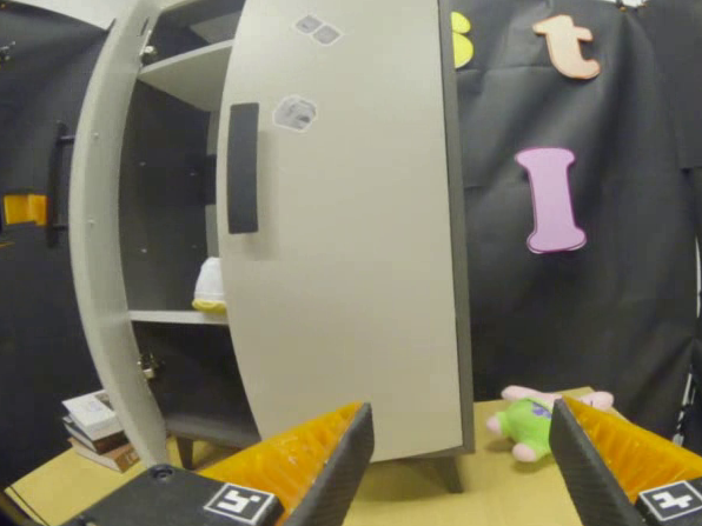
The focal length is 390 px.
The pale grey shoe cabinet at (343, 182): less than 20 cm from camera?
no
